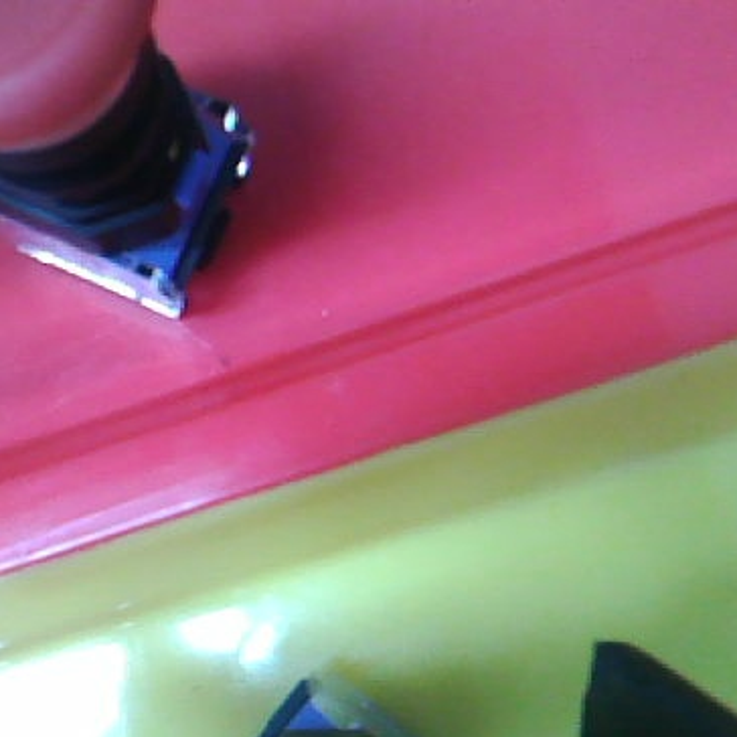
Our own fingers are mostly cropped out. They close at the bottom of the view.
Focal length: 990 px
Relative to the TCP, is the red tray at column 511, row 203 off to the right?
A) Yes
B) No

A) Yes

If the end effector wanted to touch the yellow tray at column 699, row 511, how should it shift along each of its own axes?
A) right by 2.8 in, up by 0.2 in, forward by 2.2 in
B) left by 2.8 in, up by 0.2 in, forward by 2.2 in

A) right by 2.8 in, up by 0.2 in, forward by 2.2 in

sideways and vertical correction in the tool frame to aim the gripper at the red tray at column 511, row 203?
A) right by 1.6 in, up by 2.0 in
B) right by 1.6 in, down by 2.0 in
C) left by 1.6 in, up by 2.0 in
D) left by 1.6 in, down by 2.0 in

A) right by 1.6 in, up by 2.0 in

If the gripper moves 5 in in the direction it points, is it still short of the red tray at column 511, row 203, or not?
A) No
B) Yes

A) No

